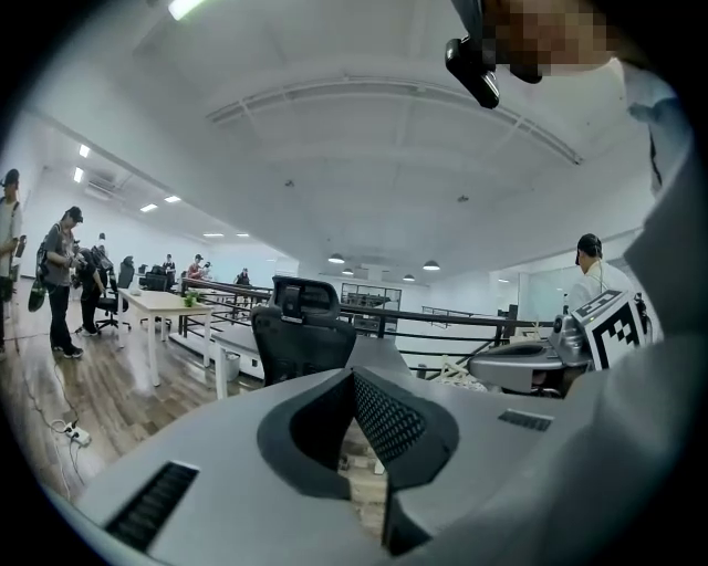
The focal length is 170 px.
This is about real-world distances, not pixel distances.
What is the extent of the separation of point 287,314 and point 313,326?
0.386 ft

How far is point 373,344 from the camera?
1.299 m

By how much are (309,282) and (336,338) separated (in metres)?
0.257

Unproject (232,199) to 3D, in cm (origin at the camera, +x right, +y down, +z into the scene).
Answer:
(-205.0, -140.9, 226.1)

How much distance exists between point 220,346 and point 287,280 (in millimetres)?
675

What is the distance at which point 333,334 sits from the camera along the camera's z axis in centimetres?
65.9

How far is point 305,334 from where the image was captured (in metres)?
0.677

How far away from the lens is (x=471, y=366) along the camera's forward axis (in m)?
0.150

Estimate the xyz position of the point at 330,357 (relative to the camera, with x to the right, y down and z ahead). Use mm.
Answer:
(-108, 326, 687)

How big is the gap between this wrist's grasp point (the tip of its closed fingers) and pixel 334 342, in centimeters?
59.6

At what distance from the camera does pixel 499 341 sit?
1460 millimetres

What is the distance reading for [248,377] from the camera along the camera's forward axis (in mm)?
1531

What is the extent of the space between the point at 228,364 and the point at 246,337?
0.897 metres

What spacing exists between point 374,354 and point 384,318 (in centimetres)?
55.4

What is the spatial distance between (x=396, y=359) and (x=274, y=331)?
0.730m

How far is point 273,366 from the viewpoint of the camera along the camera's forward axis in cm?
74.7

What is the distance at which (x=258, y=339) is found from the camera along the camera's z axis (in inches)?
27.98

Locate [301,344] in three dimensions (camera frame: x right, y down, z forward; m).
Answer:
(-0.237, 0.273, 0.696)

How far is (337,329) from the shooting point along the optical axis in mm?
654
